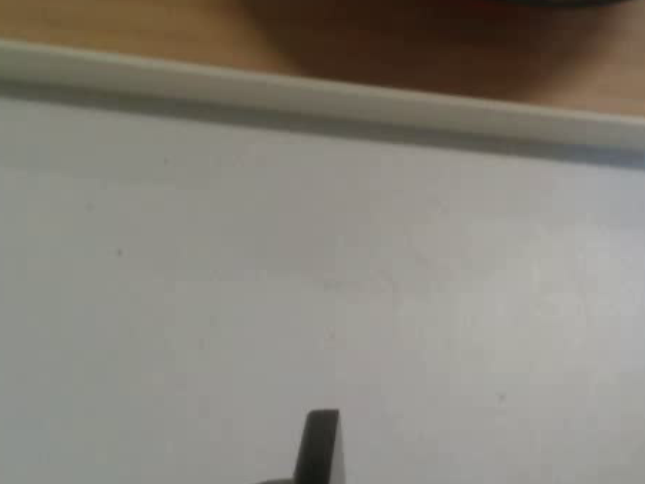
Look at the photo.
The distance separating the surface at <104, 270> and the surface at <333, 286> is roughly 7.1 cm.
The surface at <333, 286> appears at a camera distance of 27.6 cm.
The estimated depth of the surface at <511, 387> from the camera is 27.2 cm.
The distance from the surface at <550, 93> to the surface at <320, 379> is 12.8 cm.
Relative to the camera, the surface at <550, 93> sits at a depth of 30.0 cm.
